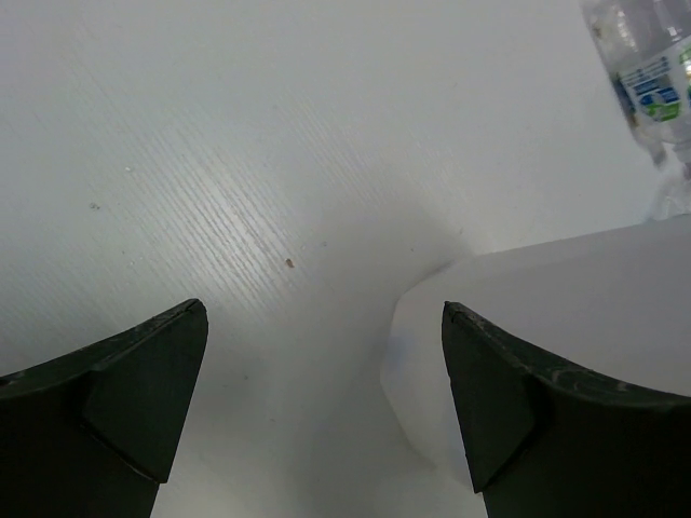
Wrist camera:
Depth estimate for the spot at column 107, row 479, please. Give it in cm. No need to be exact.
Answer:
9 centimeters
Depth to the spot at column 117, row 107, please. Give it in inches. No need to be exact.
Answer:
10 inches
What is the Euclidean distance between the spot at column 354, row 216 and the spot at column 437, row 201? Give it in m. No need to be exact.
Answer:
0.08 meters
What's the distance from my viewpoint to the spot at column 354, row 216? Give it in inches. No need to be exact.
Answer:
12 inches
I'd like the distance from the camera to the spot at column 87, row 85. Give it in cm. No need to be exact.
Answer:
24 centimeters
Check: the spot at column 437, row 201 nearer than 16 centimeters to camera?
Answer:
no
